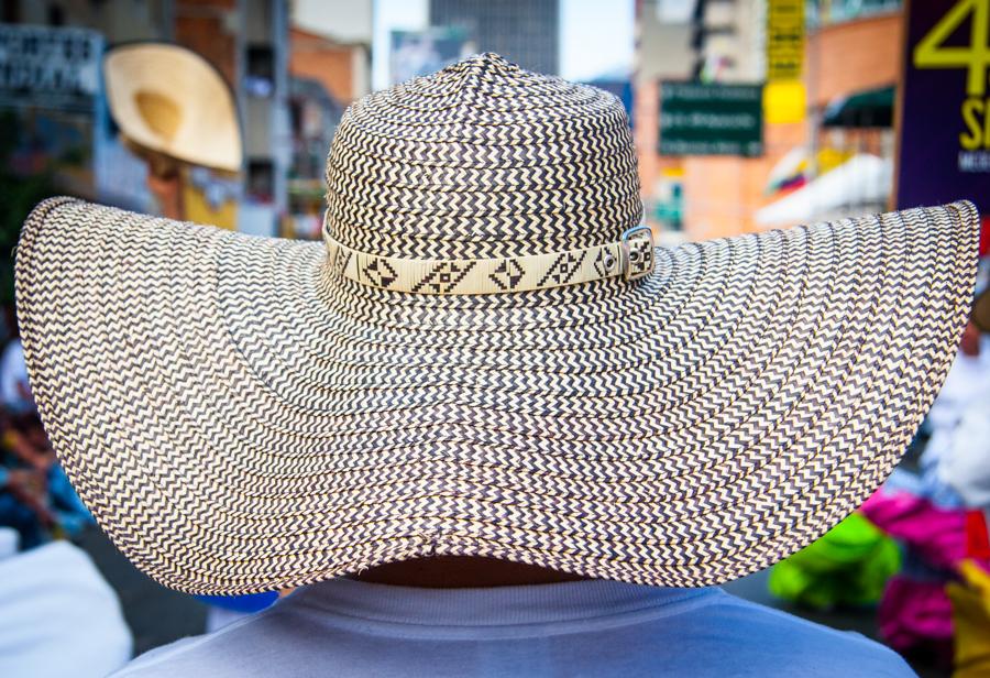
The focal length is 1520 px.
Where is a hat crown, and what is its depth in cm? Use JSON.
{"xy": [482, 165], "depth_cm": 82.8}
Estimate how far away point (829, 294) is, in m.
0.88
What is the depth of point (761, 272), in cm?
91.1
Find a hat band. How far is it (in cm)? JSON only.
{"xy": [495, 269], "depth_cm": 82.6}
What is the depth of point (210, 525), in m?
0.84
